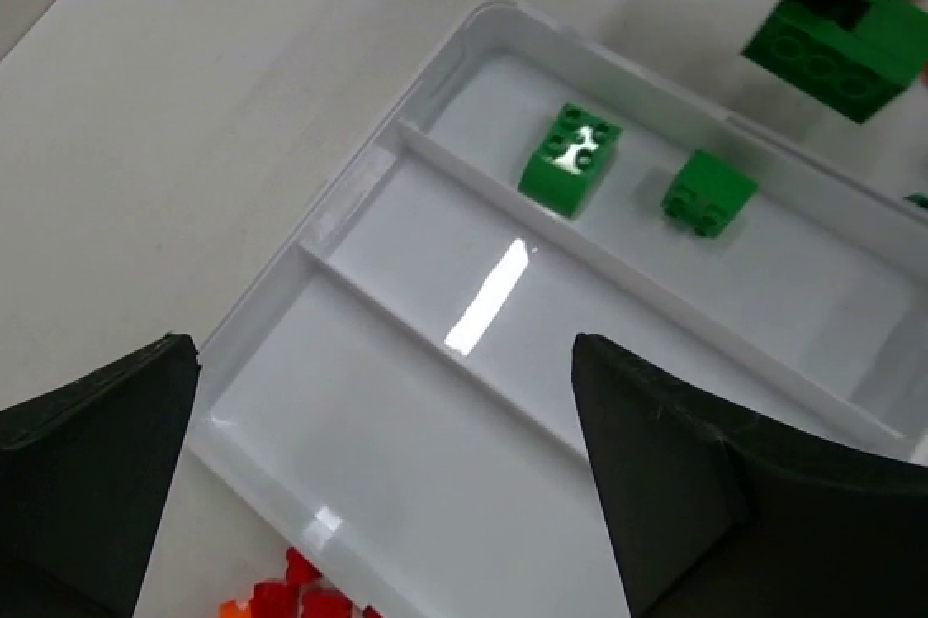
(1) To separate the small green brick at column 570, row 161 from the gripper, is it good advice to move the small green brick at column 570, row 161 toward the camera image's right?
Solution: yes
(2) From the camera's view, to which side is the gripper displaced from the small green brick at column 570, row 161, left or right?
Solution: left
